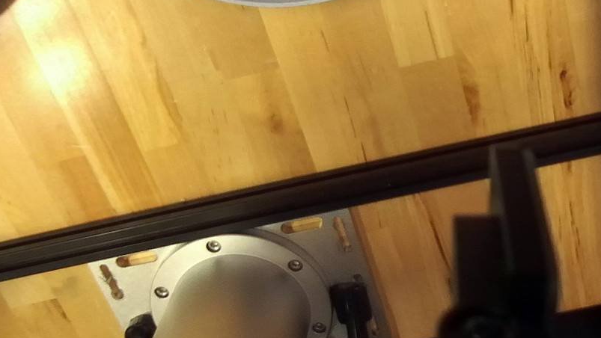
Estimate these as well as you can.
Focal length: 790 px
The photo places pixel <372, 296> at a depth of 569mm.
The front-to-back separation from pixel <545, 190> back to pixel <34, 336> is 111mm.
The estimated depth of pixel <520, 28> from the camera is 463mm.
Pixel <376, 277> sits 560mm from the camera.
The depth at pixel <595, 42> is 460mm.
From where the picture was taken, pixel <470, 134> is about 500mm away.
